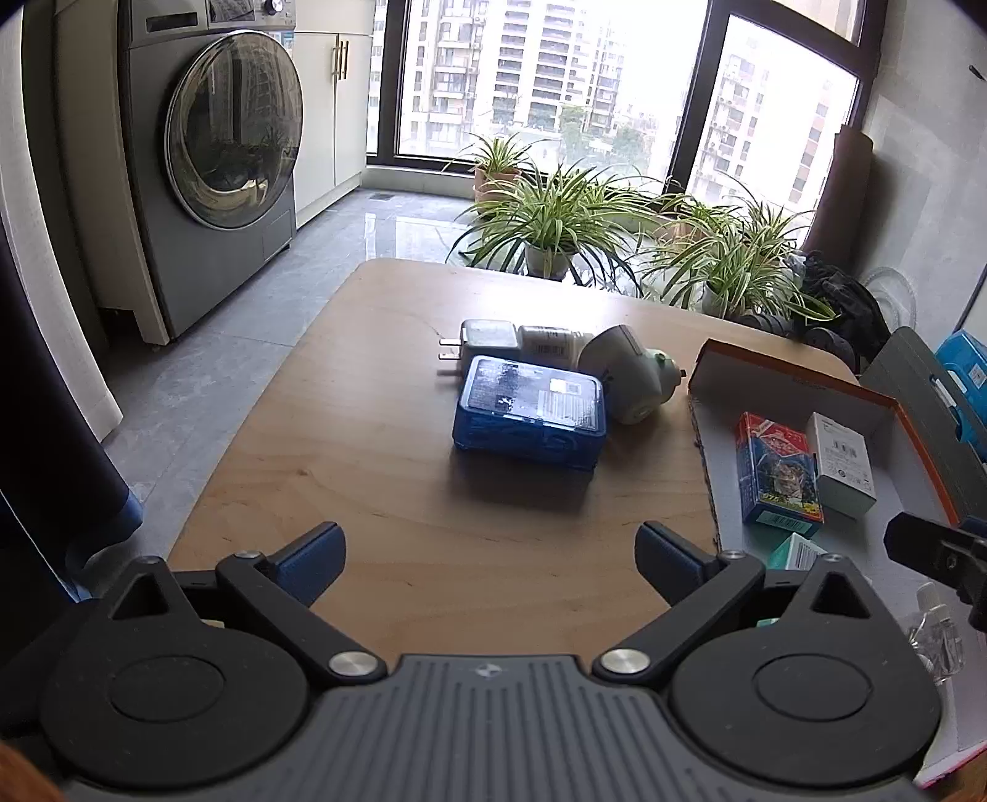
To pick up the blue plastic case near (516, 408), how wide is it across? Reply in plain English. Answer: The blue plastic case near (516, 408): about 8.5 centimeters.
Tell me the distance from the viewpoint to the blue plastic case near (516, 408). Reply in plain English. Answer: Somewhere near 26.3 centimeters.
